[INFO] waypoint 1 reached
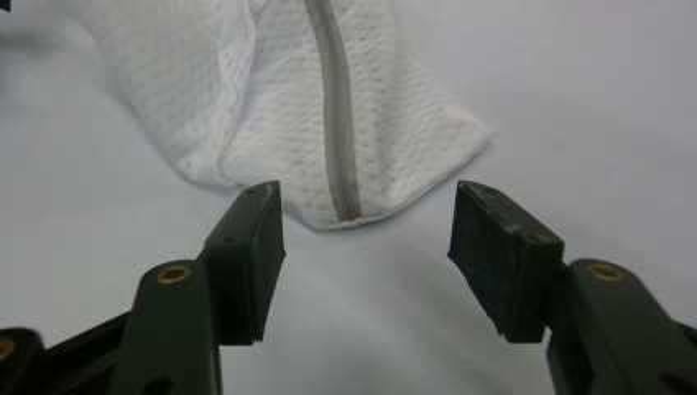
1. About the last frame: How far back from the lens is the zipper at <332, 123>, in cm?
15.7 centimetres
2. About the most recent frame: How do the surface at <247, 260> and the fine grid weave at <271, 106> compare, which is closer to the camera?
the surface at <247, 260>
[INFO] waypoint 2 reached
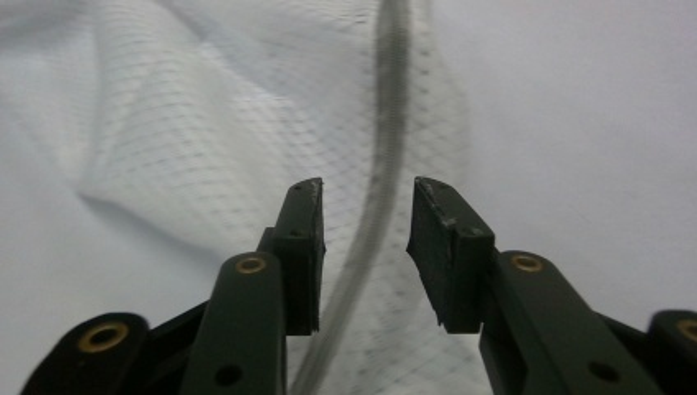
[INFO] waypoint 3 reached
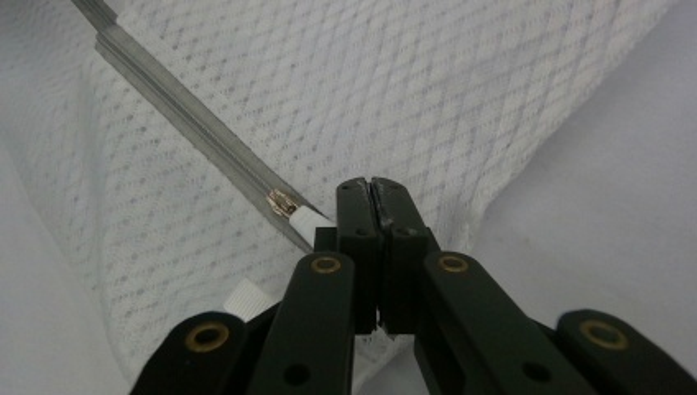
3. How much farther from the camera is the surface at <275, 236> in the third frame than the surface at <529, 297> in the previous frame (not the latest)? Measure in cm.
5.1 centimetres
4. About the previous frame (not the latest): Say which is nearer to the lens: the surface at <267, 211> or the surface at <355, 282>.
the surface at <355, 282>
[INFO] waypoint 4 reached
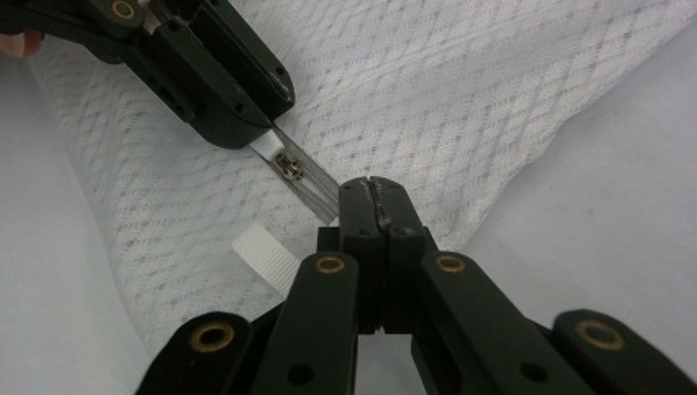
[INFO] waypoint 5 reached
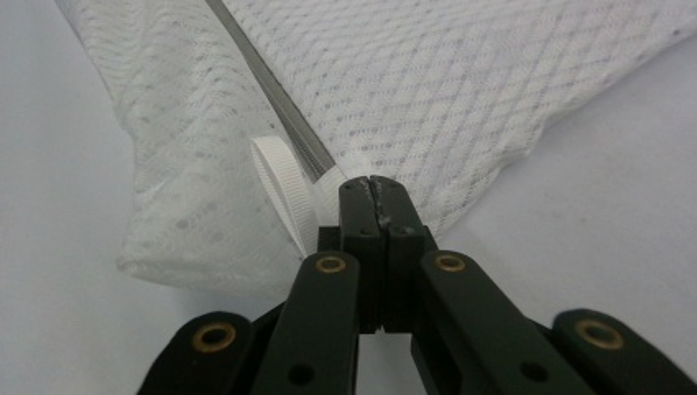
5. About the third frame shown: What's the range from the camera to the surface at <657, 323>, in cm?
9.1 centimetres
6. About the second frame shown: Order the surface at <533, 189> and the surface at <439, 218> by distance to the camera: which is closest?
the surface at <439, 218>
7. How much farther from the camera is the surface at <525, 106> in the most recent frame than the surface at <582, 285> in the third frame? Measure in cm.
2.5 centimetres
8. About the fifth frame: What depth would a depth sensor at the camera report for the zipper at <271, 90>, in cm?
13.3 centimetres
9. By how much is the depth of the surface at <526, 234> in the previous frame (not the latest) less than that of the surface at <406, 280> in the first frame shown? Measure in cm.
3.1 centimetres
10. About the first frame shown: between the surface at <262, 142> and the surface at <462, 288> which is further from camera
the surface at <262, 142>
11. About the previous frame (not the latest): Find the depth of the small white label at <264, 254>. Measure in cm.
9.8 centimetres
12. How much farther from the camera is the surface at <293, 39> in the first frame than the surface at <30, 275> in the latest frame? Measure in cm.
5.9 centimetres
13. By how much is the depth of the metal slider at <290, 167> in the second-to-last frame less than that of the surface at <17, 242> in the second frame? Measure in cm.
5.3 centimetres
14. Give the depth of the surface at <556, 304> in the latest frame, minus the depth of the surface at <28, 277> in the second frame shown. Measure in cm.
-6.9 centimetres
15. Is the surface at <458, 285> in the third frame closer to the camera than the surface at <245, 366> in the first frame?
yes
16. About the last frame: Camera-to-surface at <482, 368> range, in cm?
4.7 centimetres
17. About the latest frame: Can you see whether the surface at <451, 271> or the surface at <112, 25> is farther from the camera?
the surface at <112, 25>
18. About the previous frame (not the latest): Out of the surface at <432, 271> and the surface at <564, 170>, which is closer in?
the surface at <432, 271>
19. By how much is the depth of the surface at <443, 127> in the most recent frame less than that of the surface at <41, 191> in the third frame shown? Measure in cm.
4.7 centimetres
